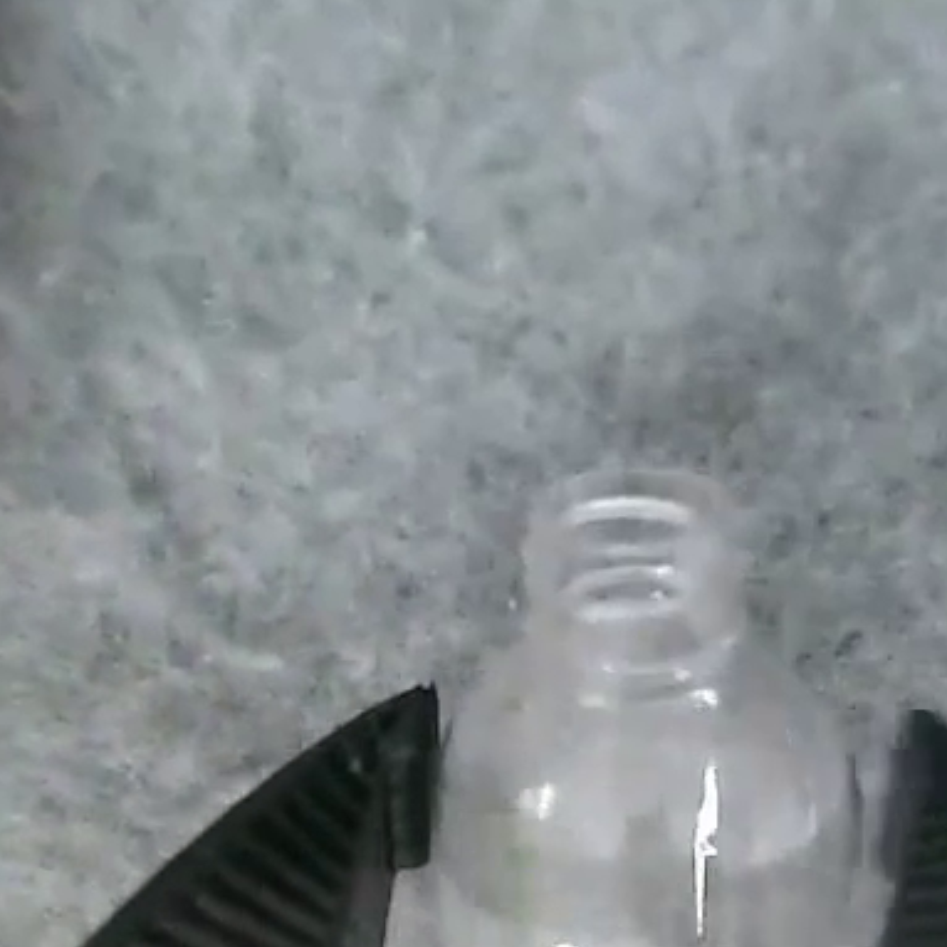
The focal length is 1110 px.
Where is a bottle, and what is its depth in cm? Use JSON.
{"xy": [651, 841], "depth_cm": 12.2}
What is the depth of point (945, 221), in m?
0.109
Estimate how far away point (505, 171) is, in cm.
11.1
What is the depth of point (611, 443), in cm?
12.0
